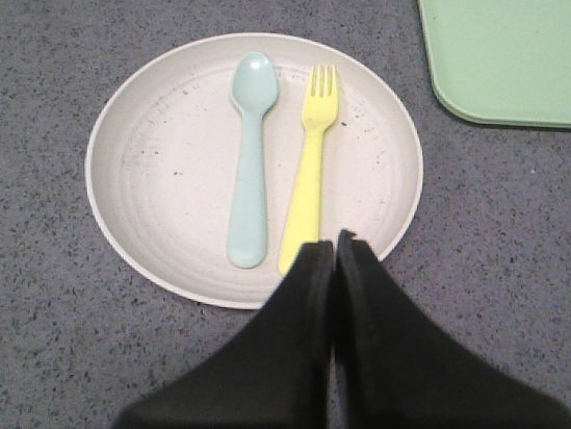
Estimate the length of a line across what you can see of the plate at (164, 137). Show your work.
Actual span: about 19.8 cm
Edge pixels: (99, 224), (401, 104)
Apparent span = sqrt((401 - 99)^2 + (224 - 104)^2) = 325 px
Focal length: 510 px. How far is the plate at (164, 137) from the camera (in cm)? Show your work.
Distance = focal length * actual span / apparent span = 510 * 19.8 / 325 = 31.1 cm
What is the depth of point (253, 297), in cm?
27.3
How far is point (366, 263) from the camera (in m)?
0.11
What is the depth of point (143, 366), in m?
0.26
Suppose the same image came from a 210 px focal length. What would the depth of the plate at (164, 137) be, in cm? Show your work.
Distance = focal length * actual span / apparent span = 210 * 19.8 / 325 = 12.8 cm
